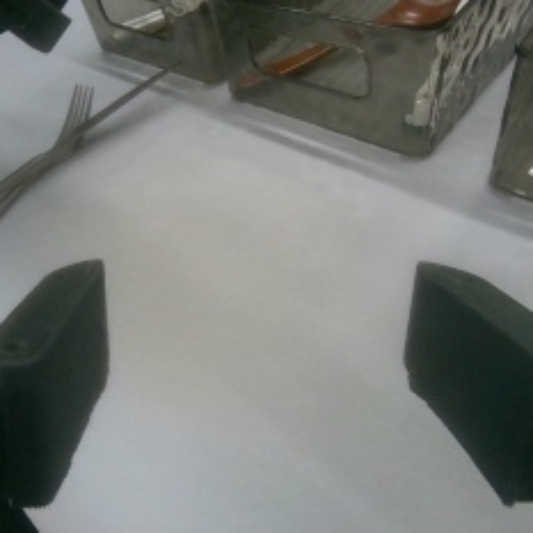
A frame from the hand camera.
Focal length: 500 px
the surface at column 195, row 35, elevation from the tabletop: 4 centimetres
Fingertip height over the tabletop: 11 centimetres
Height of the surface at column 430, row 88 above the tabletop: 5 centimetres
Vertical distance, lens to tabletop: 21 centimetres
